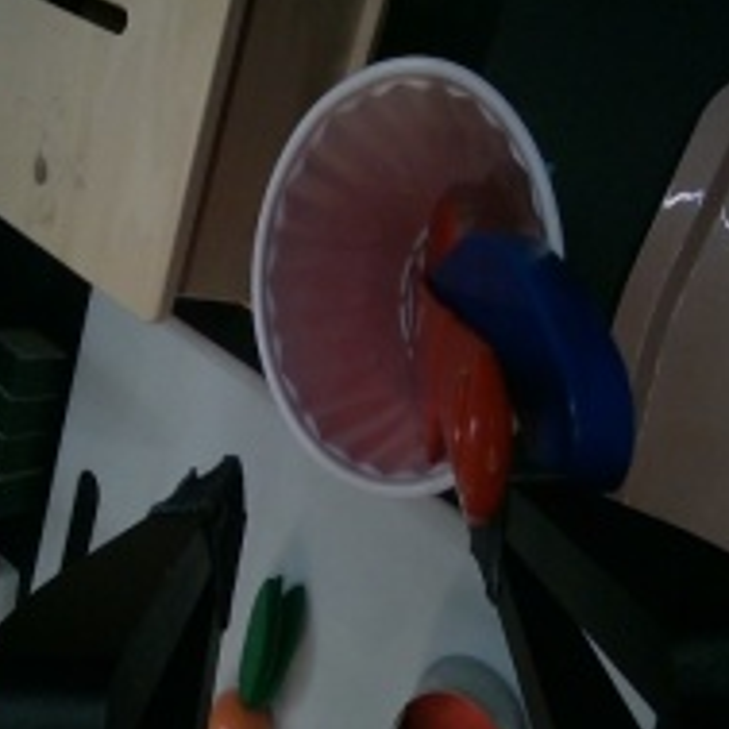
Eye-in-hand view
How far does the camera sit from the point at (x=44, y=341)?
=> About 39.7 centimeters from the camera.
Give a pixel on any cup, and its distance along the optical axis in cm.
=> (x=349, y=241), 24.9 centimeters
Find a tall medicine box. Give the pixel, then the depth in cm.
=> I can't spot any tall medicine box.
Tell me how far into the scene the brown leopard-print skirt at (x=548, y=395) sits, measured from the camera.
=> No brown leopard-print skirt in view, so I can't say.
